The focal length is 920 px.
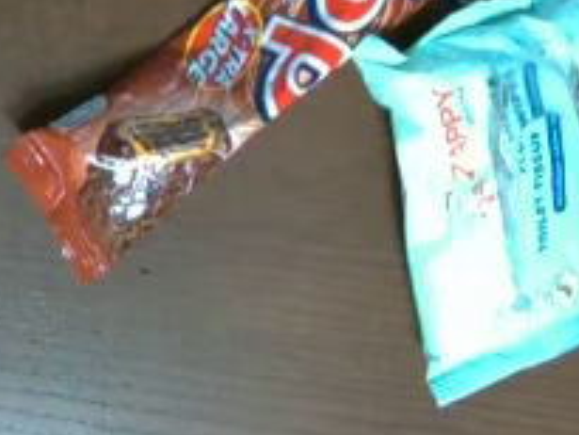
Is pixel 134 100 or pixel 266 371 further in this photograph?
pixel 266 371

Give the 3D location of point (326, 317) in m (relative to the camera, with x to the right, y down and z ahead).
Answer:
(0.011, 0.035, 0.331)

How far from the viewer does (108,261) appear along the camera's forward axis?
0.289 m

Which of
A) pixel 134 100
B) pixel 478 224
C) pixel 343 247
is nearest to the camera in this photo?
pixel 134 100

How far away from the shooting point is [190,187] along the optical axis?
287mm

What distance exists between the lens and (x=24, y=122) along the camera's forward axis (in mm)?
290

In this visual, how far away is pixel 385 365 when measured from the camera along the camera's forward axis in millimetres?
341

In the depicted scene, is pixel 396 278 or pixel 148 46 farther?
pixel 396 278

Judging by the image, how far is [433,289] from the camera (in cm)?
31.3

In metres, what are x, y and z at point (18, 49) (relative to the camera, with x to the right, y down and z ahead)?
(-0.087, -0.054, 0.285)

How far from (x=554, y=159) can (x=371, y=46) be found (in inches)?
2.67

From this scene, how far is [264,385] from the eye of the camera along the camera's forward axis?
32.8 centimetres

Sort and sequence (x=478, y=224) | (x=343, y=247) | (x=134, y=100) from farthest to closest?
(x=343, y=247)
(x=478, y=224)
(x=134, y=100)

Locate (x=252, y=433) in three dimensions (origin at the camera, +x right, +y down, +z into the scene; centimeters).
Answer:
(-1.4, 7.6, 33.0)

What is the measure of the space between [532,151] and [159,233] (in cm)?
12.0

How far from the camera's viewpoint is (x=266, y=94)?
284 mm

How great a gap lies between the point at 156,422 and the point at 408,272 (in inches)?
4.04

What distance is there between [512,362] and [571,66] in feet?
0.323

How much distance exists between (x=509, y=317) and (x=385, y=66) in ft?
0.306

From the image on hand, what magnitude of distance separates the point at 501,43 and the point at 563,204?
0.183 feet

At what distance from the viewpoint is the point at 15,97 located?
0.287m

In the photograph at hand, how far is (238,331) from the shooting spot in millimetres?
322
